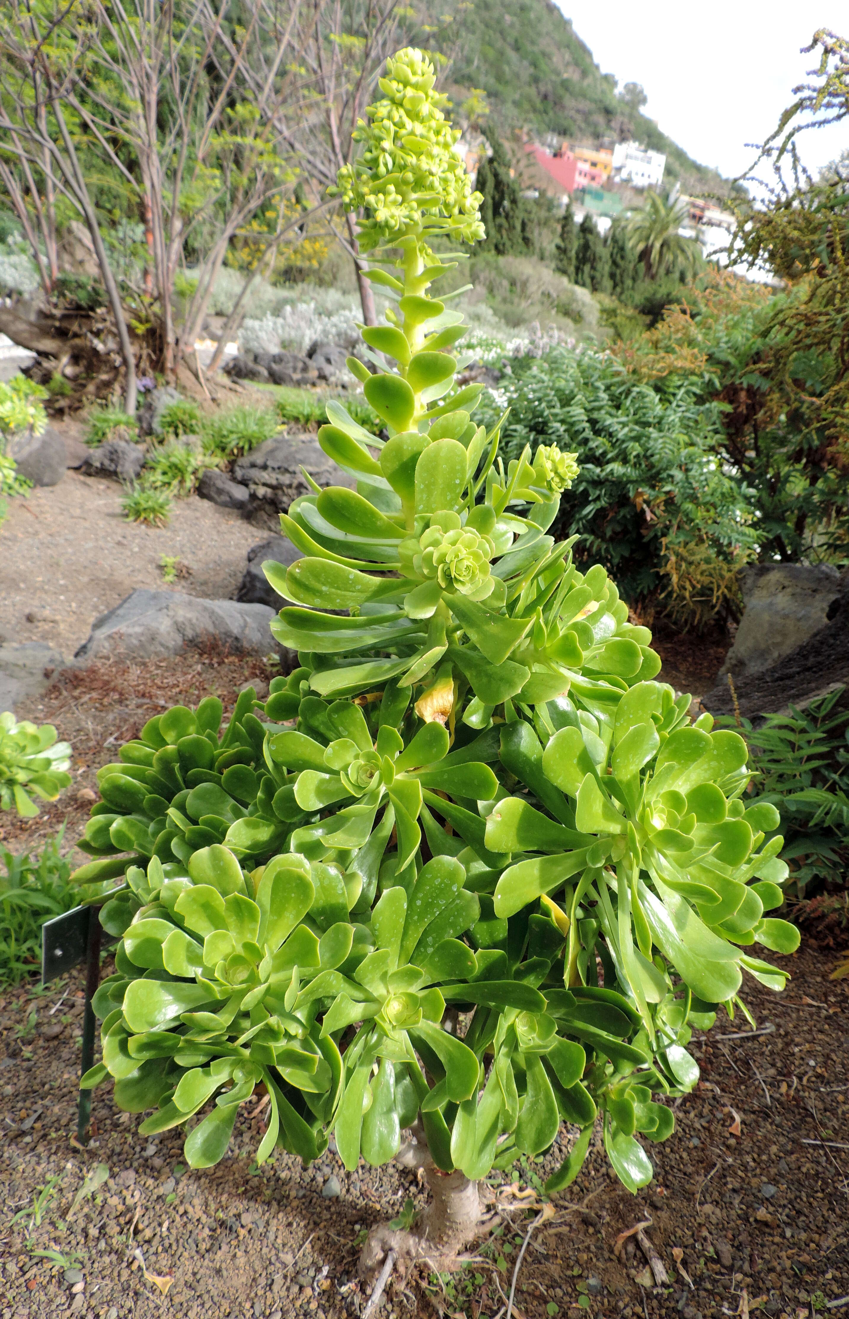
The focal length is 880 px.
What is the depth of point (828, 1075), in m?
0.99
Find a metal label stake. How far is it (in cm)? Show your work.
Location: (60, 960)
Endpoints: (73, 910), (86, 1143)
Apparent span = sqrt((86 - 73)^2 + (1143 - 910)^2) = 233 px
Actual span: about 22.5 cm
Distance = focal length * actual span / apparent span = 880 * 22.5 / 233 = 85.0 cm
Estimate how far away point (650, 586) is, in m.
2.42
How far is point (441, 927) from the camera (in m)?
0.62
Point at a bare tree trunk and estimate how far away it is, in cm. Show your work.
Location: (103, 265)
Endpoints: (56, 102), (135, 413)
Apparent span = sqrt((135 - 56)^2 + (413 - 102)^2) = 321 px
Actual span: about 148.9 cm
Distance = focal length * actual span / apparent span = 880 * 148.9 / 321 = 408.2 cm
